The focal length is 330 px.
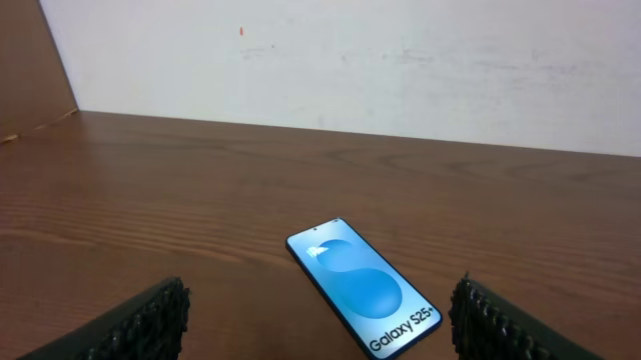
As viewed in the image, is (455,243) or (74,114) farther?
(74,114)

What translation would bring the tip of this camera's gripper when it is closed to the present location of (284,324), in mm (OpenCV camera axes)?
(-30, 85, 171)

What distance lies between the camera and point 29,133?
21.34 inches

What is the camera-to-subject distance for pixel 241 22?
530 millimetres

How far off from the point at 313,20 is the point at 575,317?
504 mm

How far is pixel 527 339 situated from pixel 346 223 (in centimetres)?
30.8

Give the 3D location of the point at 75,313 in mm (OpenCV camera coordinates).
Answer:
(-203, 109, 264)

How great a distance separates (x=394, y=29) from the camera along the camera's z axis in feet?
1.69

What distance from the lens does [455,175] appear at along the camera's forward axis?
1.612 feet

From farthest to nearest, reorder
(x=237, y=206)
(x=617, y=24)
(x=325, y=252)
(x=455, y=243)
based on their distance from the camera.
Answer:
(x=617, y=24) > (x=237, y=206) > (x=455, y=243) > (x=325, y=252)

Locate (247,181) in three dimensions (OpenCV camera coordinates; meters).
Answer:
(-0.103, 0.001, 0.449)

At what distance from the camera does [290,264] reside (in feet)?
1.06

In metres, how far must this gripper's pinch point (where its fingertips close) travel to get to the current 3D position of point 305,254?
0.23

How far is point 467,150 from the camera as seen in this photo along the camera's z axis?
56.9 cm

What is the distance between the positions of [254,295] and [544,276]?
0.939ft

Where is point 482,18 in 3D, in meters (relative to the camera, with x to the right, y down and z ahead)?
(0.244, -0.248, 0.494)

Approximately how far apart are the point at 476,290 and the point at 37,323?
0.33 m

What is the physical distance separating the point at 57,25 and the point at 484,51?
0.72m

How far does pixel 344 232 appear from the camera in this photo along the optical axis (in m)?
0.36

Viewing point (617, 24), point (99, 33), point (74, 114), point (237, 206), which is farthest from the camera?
point (74, 114)

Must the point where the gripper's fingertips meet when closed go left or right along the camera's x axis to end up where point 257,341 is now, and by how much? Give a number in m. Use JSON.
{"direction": "left", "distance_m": 0.050}

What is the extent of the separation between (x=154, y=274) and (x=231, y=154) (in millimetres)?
247

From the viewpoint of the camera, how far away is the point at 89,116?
613 millimetres

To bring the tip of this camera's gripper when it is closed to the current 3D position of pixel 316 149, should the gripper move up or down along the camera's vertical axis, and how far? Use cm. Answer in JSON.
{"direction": "up", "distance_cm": 8.5}

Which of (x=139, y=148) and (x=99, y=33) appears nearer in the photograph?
(x=139, y=148)

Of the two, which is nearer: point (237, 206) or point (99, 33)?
point (237, 206)

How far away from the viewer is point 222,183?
1.445ft
